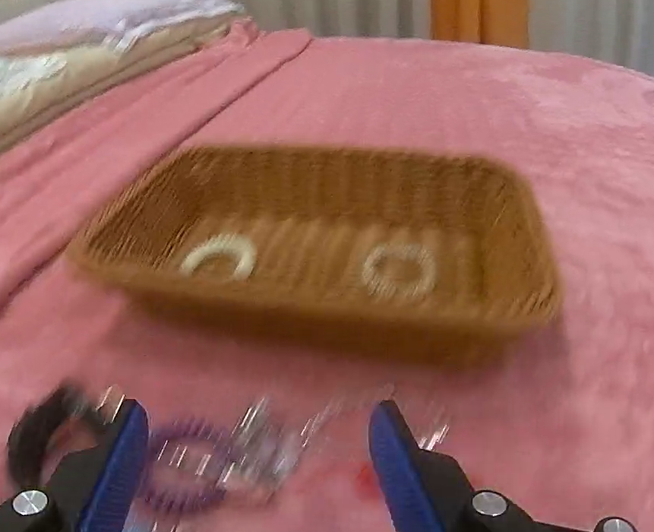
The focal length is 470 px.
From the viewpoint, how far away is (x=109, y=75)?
0.719 metres

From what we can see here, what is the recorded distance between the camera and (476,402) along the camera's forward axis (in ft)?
0.763

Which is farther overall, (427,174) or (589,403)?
(427,174)

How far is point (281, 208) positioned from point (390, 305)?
0.195 meters

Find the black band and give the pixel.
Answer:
[36, 428]

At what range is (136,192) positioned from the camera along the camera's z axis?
321 mm

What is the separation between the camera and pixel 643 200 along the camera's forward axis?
41.4 cm

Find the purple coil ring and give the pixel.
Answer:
(180, 462)

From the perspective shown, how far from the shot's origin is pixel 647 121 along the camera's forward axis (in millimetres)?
665

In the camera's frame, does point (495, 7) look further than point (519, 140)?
Yes

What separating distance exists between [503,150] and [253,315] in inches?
15.52

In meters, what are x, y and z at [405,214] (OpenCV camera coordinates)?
(0.062, -0.040, 0.362)

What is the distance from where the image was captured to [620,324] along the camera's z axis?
0.271m

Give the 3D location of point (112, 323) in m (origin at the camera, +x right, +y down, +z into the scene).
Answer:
(-0.144, 0.038, 0.291)

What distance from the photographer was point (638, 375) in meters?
0.234

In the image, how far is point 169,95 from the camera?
0.751m

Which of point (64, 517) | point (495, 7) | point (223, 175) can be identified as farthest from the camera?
point (495, 7)

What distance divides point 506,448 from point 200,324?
18.8 cm

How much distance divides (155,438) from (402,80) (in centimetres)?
75.8
